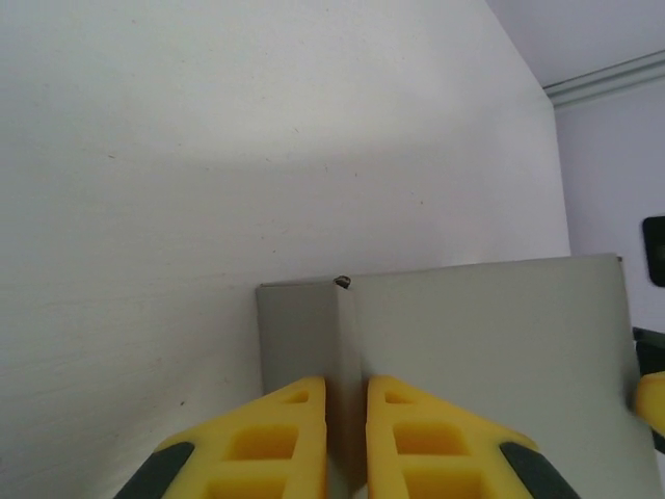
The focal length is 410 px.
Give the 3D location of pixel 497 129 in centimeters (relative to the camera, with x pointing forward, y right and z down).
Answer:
(35.6, 14.7, -10.5)

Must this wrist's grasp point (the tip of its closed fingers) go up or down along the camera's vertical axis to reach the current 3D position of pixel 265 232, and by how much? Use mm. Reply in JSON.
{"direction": "up", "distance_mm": 40}

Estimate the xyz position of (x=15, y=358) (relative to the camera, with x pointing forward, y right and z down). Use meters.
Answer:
(0.073, -0.057, 0.020)

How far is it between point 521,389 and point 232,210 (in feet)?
0.375

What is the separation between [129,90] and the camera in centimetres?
9.5

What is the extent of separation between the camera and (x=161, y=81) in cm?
10.2

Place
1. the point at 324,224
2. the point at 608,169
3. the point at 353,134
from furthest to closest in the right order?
1. the point at 608,169
2. the point at 353,134
3. the point at 324,224

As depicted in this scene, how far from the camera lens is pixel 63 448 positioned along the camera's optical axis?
77 mm

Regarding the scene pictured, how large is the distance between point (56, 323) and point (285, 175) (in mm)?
78

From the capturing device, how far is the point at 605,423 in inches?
7.04

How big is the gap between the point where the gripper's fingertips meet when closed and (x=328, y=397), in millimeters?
6

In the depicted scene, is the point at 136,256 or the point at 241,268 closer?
the point at 136,256

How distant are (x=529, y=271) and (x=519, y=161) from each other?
297 mm

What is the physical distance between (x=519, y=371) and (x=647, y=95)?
0.682 metres

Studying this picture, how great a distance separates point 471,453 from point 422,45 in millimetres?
235

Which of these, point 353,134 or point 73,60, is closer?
point 73,60

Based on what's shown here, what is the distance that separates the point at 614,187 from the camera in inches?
24.91

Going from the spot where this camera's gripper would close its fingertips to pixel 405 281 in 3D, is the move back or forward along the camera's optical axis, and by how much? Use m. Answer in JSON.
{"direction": "forward", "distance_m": 0.019}

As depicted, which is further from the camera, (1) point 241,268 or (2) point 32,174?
(1) point 241,268

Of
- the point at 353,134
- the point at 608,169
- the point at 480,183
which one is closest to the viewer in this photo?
the point at 353,134

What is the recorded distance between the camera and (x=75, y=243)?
0.082 meters

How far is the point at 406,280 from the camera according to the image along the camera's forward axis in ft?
0.371

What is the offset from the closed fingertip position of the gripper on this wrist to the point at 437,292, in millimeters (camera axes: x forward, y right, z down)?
(27, 30, -22)

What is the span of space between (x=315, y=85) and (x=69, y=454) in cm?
13.3

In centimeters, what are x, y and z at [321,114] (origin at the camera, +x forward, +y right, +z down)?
(15.3, -0.3, -5.1)

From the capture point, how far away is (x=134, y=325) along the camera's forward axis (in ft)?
0.296

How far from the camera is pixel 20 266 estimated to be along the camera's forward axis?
0.075 meters
